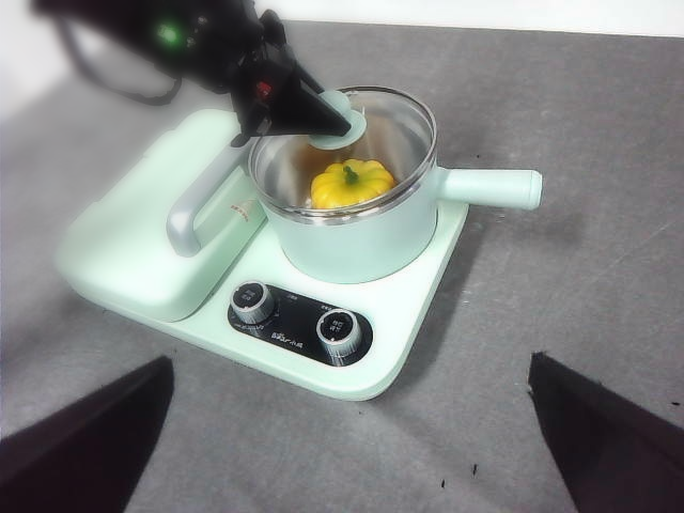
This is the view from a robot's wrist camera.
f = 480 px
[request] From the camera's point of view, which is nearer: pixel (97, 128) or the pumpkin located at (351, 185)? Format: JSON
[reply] {"estimate": "pumpkin located at (351, 185)"}
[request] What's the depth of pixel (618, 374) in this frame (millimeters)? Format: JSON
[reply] {"estimate_mm": 385}
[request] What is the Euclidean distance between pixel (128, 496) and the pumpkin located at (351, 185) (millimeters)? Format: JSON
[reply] {"estimate_mm": 343}
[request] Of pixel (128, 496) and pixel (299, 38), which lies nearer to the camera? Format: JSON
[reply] {"estimate": "pixel (128, 496)"}
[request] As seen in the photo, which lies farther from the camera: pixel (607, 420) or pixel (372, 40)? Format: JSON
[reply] {"estimate": "pixel (372, 40)"}
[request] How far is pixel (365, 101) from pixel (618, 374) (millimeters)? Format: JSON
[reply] {"estimate_mm": 306}
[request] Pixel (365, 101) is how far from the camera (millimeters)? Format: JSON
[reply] {"estimate_mm": 425}
